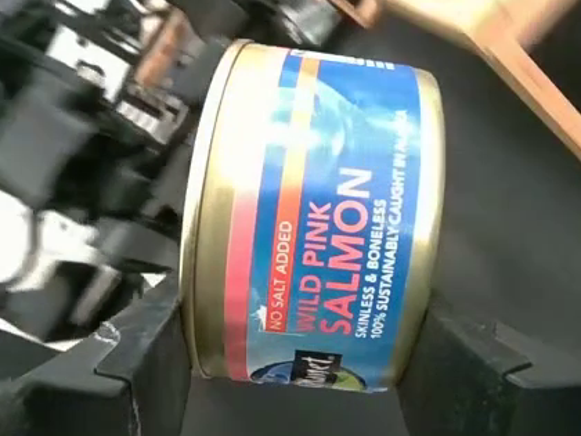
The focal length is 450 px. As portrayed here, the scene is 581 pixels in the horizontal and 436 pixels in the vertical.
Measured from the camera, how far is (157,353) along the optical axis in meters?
0.067

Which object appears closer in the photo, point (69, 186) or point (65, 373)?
point (65, 373)

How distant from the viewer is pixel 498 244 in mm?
314

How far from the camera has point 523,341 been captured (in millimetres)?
72

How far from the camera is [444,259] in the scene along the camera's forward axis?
34.2 centimetres

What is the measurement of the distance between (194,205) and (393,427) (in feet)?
0.967

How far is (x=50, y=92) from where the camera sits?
183 mm

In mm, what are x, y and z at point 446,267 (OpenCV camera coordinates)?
(112, 36, 338)

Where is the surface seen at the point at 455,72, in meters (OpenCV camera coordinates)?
(0.144, -0.127, 0.406)

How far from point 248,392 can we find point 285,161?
423 millimetres

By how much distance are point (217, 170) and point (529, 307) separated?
0.265m

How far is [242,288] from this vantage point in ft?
0.264

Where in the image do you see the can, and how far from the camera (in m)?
[317,216], 0.077 m

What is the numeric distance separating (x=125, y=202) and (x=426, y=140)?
0.182 meters

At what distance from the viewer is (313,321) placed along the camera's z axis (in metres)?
0.082

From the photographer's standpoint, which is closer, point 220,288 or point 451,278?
point 220,288

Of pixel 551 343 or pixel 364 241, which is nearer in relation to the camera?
pixel 364 241

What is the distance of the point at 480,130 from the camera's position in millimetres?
362
